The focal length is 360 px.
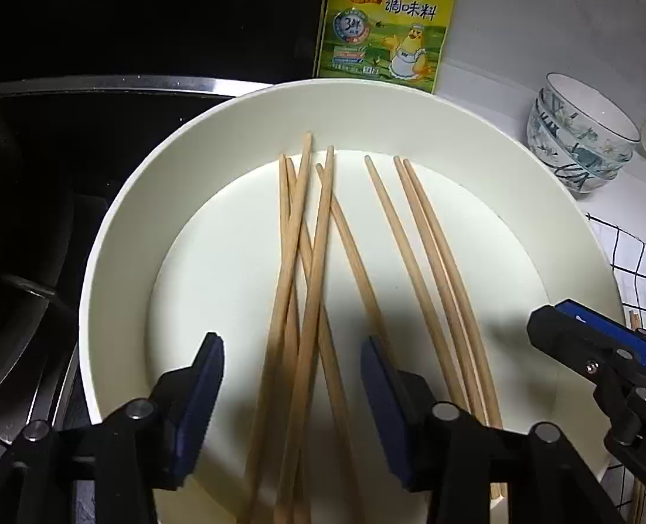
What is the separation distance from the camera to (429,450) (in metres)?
0.072

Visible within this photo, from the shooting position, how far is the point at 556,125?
0.267 m

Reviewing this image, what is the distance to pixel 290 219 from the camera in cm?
21.6

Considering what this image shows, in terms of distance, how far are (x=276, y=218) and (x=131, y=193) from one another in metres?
0.094

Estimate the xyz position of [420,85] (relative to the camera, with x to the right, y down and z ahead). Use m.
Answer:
(0.107, -0.187, 0.342)

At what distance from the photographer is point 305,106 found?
0.724 feet

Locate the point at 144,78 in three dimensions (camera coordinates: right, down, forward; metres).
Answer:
(-0.185, -0.194, 0.309)

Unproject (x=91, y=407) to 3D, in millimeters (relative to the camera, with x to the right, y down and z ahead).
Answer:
(-83, 55, 104)

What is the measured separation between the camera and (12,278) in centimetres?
14.1

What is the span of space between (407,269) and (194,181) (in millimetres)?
141

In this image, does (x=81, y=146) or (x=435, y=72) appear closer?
(x=81, y=146)

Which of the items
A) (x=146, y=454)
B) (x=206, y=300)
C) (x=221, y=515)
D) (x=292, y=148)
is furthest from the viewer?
(x=292, y=148)

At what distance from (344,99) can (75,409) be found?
266mm

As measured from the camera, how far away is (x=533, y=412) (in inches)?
7.35

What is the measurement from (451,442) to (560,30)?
0.432m

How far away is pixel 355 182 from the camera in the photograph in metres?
0.247

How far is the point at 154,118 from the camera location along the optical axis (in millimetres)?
293

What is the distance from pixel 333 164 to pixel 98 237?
167mm

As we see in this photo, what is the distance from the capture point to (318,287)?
200mm

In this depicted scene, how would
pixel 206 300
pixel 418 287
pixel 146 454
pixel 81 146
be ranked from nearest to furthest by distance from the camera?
pixel 146 454, pixel 206 300, pixel 418 287, pixel 81 146

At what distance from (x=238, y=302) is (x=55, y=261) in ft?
0.362

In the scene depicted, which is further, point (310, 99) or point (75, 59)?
point (75, 59)
